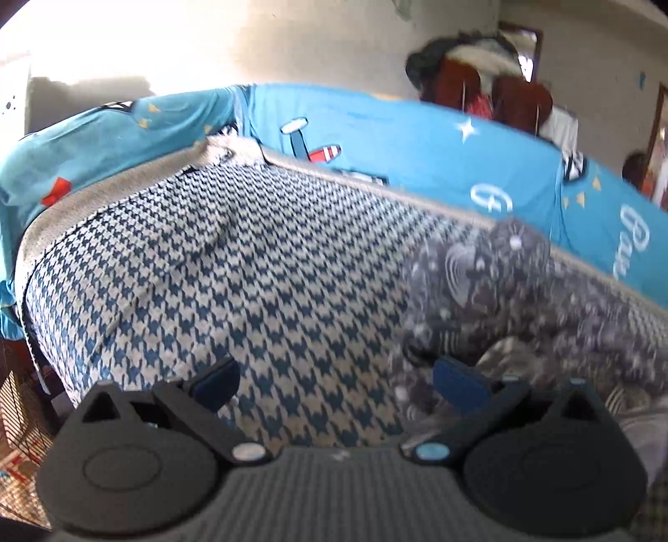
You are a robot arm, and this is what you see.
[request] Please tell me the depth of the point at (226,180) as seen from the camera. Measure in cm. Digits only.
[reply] 50.7
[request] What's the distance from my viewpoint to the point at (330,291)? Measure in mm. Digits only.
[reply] 320
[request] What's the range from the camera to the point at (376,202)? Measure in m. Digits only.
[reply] 0.495
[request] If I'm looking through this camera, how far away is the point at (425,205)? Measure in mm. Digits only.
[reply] 505
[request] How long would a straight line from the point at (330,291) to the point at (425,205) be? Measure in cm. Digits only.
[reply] 28.1
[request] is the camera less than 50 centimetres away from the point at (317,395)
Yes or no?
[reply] yes
